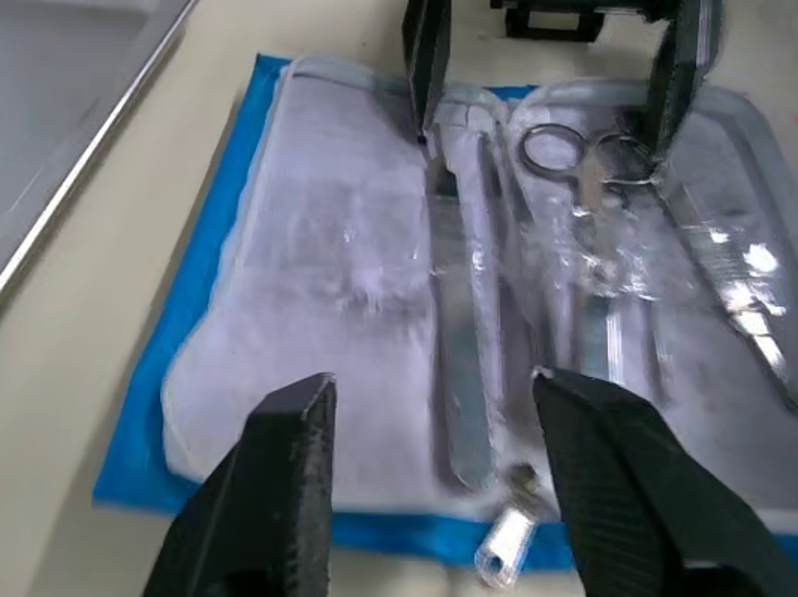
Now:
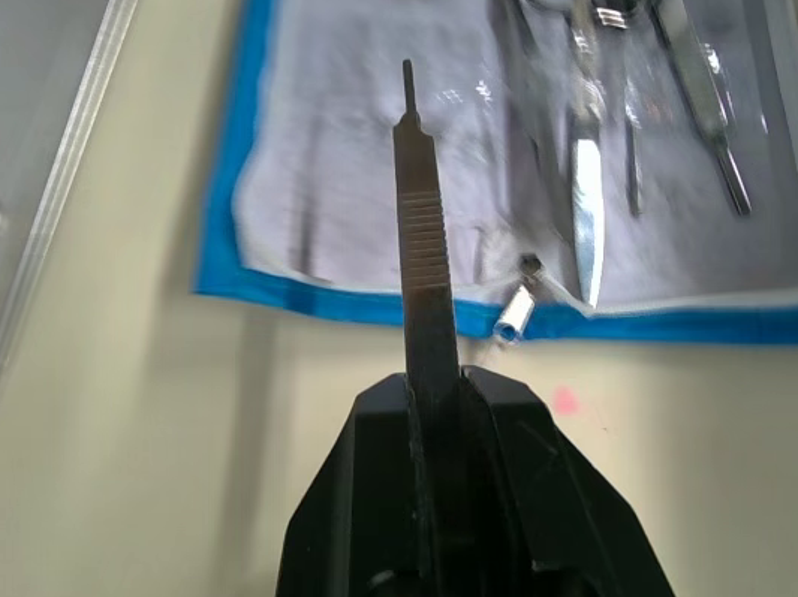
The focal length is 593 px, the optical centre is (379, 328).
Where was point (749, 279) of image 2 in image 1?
out of view
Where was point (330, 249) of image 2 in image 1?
hidden
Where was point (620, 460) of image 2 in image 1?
out of view
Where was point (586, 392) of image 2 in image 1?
out of view
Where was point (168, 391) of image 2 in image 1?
out of view
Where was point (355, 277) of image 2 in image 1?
hidden
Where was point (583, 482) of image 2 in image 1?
on the gripper
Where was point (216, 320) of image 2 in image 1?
[125, 533]
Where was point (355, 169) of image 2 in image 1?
[321, 347]
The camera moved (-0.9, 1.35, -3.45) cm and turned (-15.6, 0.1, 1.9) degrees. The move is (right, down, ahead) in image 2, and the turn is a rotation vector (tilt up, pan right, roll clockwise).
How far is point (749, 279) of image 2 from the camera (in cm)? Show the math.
In image 1: out of view, so can't triangulate
Depth ≈ 17.6 cm
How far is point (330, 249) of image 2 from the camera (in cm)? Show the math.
In image 1: hidden, so can't triangulate
Depth ≈ 18.3 cm
